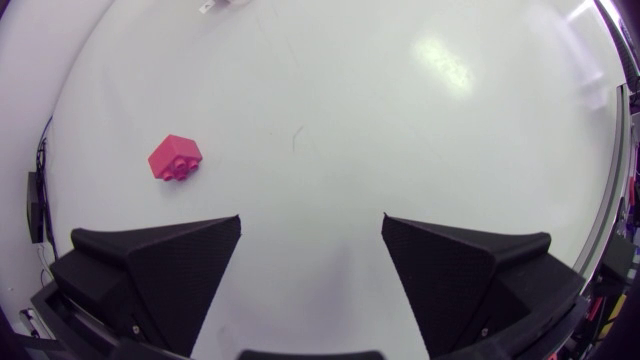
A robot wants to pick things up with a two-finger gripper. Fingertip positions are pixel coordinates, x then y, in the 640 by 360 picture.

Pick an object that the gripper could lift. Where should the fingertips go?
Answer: [[171, 201], [199, 116]]

